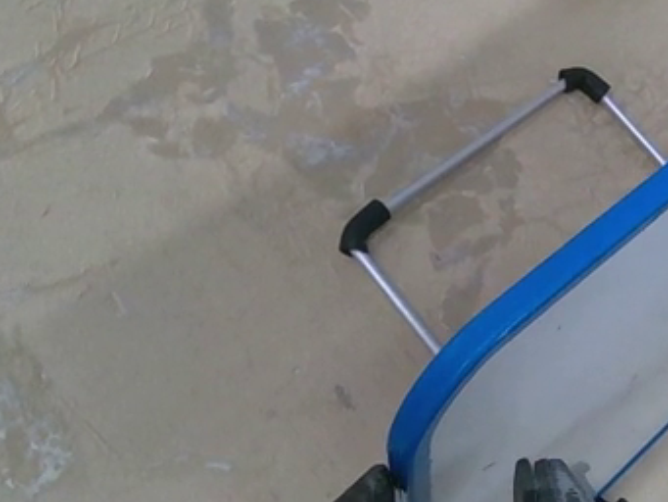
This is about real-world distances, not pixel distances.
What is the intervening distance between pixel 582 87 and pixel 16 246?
0.254m

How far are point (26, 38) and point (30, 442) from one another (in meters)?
0.164

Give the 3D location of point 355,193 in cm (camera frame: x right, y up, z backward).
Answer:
(1.1, 2.4, -36.9)

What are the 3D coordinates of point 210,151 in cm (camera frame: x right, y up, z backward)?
(-4.8, 4.0, -36.9)

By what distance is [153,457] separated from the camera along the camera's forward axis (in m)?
0.322

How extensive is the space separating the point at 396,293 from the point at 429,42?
12.6 cm

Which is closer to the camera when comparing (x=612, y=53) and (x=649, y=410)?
(x=649, y=410)

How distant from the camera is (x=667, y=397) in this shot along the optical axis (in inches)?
10.79

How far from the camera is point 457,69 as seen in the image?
39.8 cm

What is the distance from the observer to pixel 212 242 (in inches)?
13.98

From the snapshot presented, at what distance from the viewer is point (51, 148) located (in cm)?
36.4

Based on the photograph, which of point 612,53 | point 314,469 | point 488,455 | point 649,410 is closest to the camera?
point 488,455

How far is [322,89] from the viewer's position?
38.6 centimetres

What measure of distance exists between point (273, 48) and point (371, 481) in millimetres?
288

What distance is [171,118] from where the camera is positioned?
1.225ft

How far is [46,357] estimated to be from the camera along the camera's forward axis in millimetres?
332

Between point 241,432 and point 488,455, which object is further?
point 241,432

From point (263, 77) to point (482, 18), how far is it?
110 mm

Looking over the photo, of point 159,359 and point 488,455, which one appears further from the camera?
point 159,359

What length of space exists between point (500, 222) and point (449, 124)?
0.051 m

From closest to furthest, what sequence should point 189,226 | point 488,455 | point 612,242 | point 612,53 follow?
1. point 612,242
2. point 488,455
3. point 189,226
4. point 612,53

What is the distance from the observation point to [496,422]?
152 millimetres

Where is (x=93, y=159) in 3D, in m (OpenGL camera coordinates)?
(-0.092, 0.035, -0.363)
